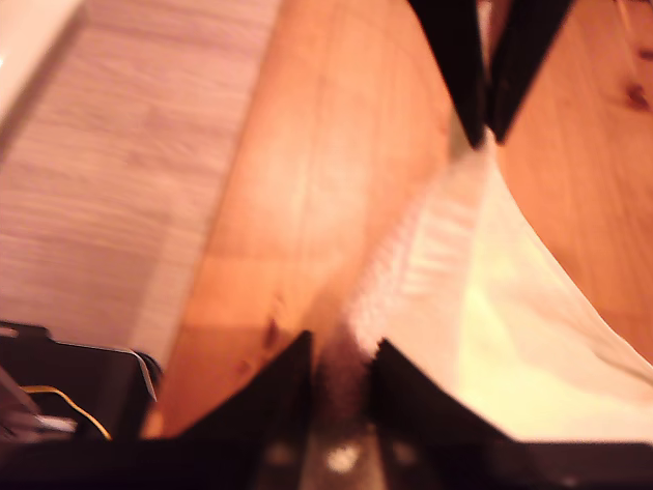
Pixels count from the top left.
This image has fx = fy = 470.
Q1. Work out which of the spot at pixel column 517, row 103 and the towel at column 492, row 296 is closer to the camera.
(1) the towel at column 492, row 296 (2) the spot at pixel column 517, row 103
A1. 2

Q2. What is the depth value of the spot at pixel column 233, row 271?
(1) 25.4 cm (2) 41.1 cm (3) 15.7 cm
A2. 1

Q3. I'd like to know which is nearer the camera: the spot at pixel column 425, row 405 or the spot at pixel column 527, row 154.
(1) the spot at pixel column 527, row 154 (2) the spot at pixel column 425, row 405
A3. 2

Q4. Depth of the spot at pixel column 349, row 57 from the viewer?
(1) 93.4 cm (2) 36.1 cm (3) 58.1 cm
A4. 2

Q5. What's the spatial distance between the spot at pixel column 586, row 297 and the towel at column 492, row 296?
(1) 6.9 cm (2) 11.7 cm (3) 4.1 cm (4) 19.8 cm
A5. 1

